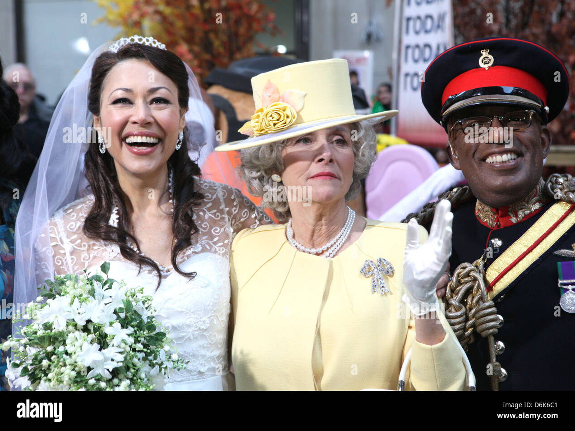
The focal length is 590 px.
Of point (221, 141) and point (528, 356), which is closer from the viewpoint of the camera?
point (528, 356)

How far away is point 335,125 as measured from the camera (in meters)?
2.38

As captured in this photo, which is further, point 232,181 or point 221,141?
point 221,141

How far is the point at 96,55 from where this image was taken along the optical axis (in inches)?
106

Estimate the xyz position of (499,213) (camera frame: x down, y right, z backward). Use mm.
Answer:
(-8, 860, -2410)

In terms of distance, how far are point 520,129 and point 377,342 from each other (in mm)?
971

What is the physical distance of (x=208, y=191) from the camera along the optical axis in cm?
281

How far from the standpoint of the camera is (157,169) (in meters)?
2.69

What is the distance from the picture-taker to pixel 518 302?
2.25m

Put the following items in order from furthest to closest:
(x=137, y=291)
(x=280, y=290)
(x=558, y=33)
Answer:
(x=558, y=33), (x=280, y=290), (x=137, y=291)

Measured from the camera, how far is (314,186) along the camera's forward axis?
237cm

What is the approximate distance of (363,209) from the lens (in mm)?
4653

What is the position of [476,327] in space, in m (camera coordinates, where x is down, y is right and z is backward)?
(0.43, 0.72, -2.25)

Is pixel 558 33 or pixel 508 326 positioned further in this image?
pixel 558 33

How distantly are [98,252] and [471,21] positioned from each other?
270 inches

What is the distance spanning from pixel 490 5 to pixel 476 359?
664 centimetres

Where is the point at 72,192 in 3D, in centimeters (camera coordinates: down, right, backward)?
(-11, -101, -278)

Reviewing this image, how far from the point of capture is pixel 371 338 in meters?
2.21

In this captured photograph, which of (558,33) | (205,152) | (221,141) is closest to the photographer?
(205,152)

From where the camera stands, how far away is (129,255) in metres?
2.51

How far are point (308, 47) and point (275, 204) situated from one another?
598 cm

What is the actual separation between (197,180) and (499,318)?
151 centimetres

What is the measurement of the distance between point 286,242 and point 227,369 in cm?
63
